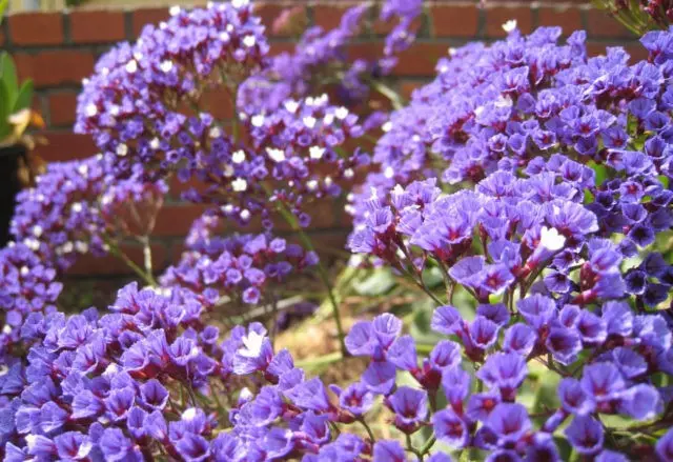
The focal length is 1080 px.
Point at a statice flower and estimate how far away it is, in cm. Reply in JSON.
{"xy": [236, 264], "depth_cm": 65.0}
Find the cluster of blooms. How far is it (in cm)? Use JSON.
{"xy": [282, 161], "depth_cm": 66.7}
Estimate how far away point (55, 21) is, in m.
0.940
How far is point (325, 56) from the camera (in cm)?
94.2
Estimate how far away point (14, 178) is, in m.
0.885
